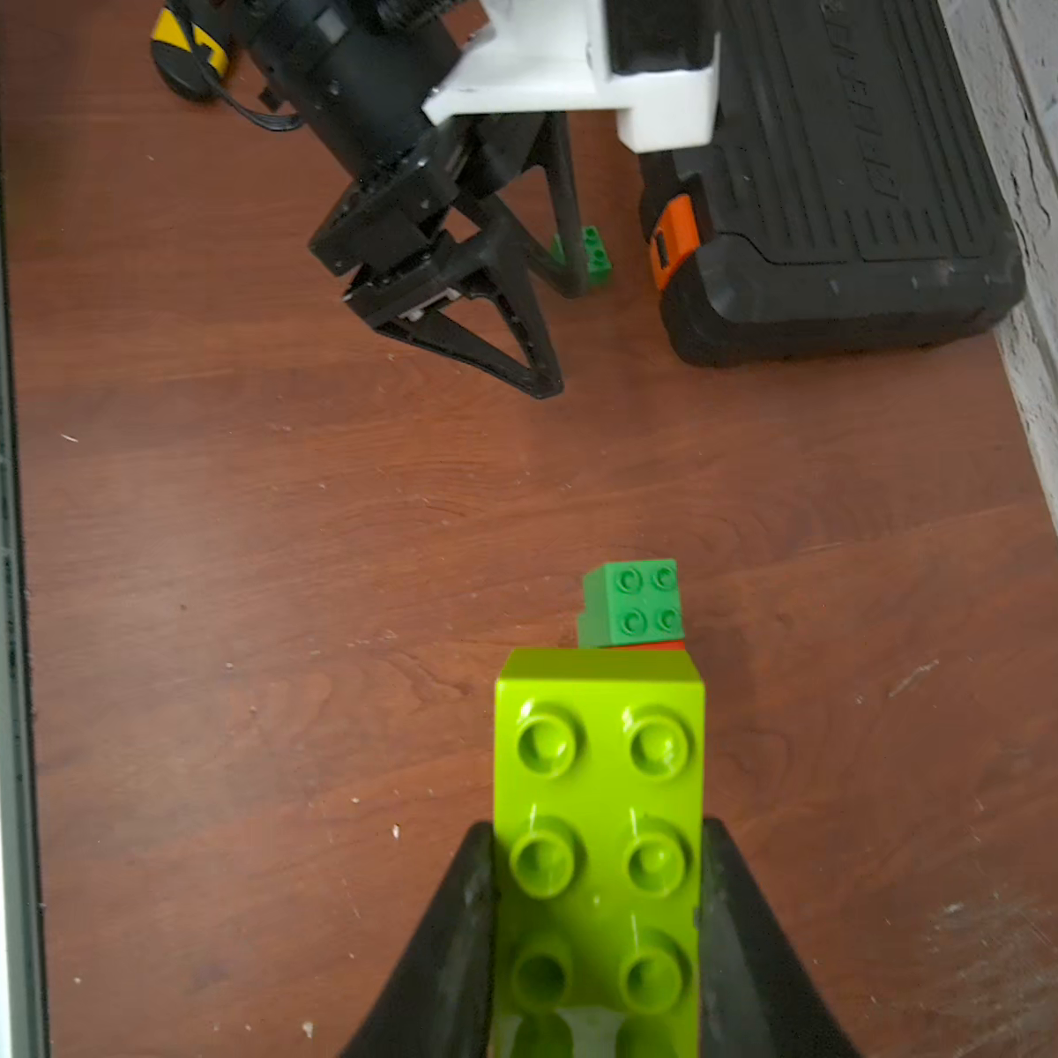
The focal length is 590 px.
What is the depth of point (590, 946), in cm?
8.6
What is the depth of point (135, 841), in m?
0.291
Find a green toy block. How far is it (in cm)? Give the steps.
Position in the image: (596, 714)
Endpoints: (496, 853), (698, 854)
Apparent span = √((698 − 496)² + (854 − 853)²) = 202 px
Actual span ≈ 3.0 cm
Distance = focal length × actual span ÷ apparent span = 590 × 3.0 ÷ 202 = 8.8 cm
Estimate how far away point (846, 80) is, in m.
0.425
